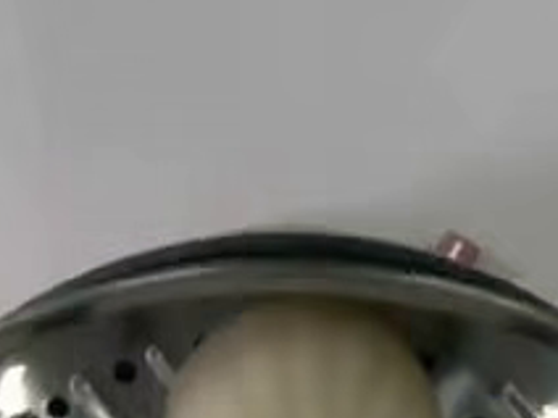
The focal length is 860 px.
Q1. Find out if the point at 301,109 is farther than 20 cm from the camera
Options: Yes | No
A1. Yes

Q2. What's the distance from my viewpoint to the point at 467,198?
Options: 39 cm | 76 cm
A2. 39 cm

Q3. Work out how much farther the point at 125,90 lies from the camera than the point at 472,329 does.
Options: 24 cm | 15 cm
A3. 15 cm

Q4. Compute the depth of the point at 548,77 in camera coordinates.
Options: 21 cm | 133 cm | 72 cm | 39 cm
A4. 39 cm

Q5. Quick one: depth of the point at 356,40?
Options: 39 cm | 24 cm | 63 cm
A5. 39 cm

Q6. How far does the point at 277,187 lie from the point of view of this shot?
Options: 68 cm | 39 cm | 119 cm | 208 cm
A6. 39 cm

